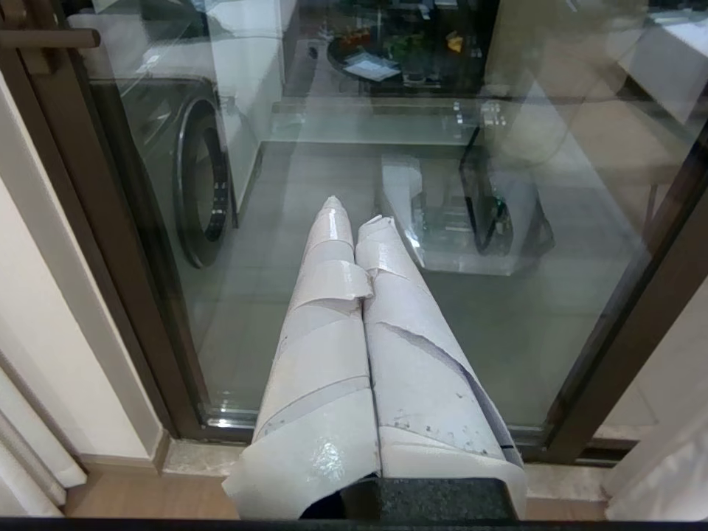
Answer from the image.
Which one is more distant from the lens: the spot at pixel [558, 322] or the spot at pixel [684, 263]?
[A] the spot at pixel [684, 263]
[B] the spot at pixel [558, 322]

B

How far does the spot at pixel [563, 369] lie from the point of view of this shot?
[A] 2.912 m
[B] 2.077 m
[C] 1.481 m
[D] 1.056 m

D

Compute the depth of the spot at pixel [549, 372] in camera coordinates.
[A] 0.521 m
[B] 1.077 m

B

